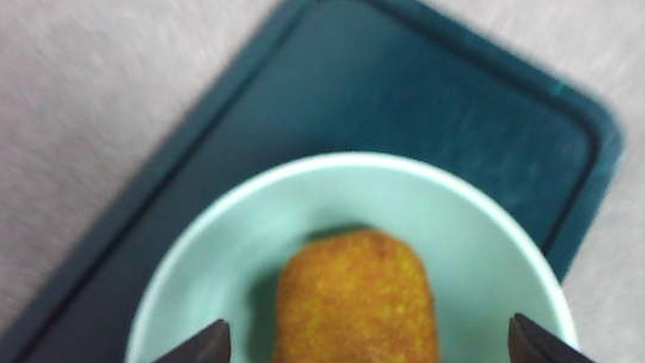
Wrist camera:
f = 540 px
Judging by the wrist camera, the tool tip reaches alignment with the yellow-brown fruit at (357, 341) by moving down.
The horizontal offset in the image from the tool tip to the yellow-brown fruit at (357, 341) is 0.005 metres left.
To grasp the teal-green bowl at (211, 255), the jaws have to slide left.
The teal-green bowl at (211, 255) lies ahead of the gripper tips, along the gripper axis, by 0.048 metres.
